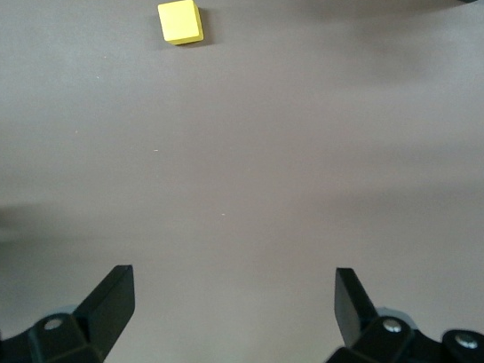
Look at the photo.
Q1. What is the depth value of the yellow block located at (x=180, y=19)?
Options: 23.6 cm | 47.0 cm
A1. 47.0 cm

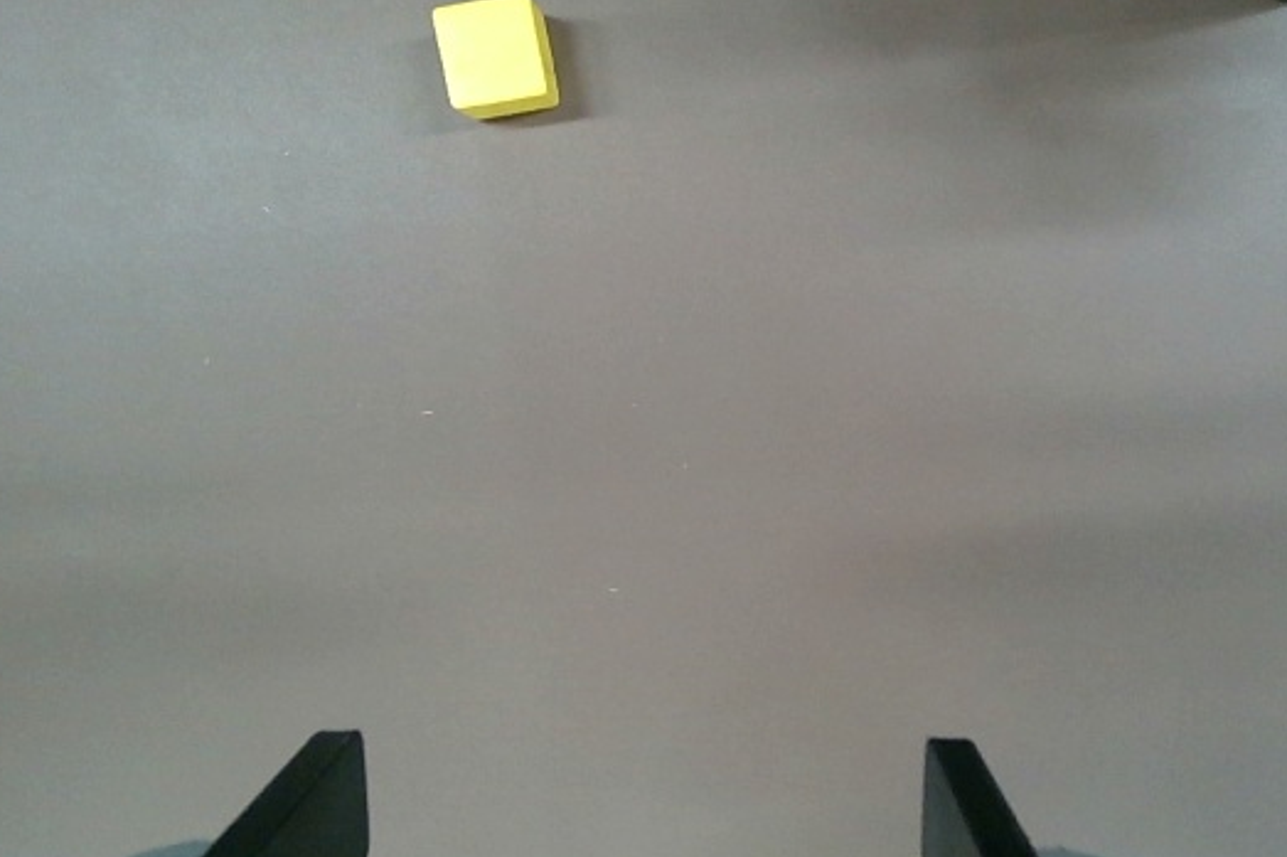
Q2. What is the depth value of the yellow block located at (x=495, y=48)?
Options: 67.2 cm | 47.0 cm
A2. 47.0 cm

